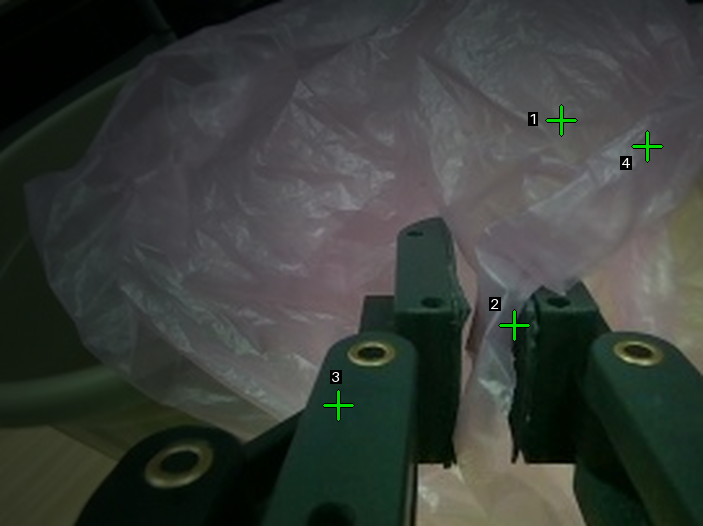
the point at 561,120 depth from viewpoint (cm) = 10.1
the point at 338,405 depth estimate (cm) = 6.4
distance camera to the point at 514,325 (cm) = 8.6
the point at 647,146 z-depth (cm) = 8.5
